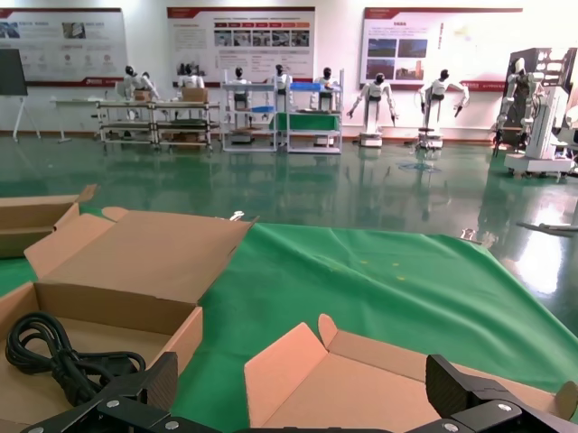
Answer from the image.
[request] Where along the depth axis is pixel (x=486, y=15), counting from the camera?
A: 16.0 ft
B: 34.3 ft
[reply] A
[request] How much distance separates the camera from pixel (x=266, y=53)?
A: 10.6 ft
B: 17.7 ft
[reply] B
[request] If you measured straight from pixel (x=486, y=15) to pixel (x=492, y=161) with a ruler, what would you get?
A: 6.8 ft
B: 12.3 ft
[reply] A
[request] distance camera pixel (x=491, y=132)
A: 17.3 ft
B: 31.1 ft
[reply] A
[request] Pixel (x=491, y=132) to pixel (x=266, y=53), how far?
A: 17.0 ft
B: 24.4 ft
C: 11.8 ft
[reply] C
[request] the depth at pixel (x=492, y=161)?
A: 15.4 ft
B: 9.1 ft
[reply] A
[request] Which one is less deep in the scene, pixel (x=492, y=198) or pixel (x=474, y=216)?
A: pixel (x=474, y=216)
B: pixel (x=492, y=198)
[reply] A
